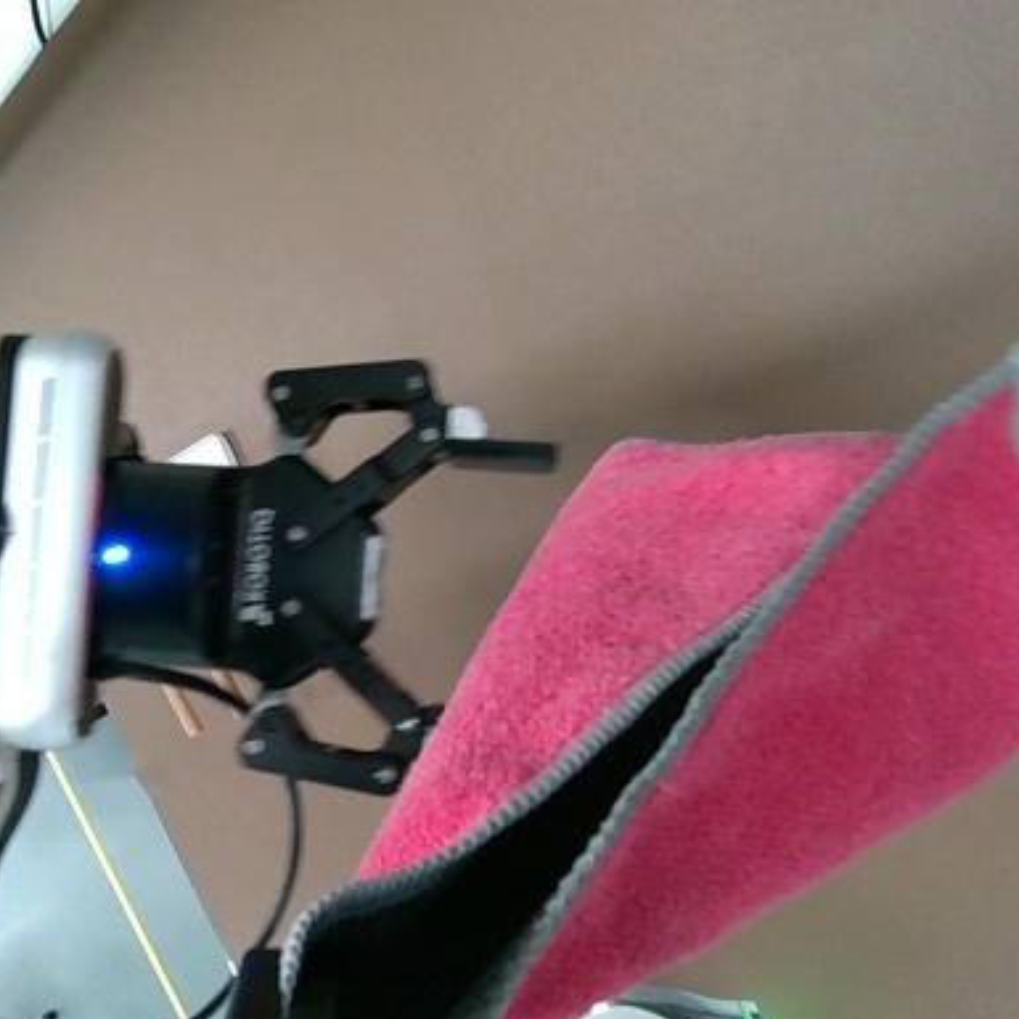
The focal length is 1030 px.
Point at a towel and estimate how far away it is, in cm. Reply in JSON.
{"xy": [768, 647], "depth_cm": 18.4}
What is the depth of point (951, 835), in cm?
62.7
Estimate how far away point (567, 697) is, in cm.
17.6
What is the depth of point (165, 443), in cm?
101.1
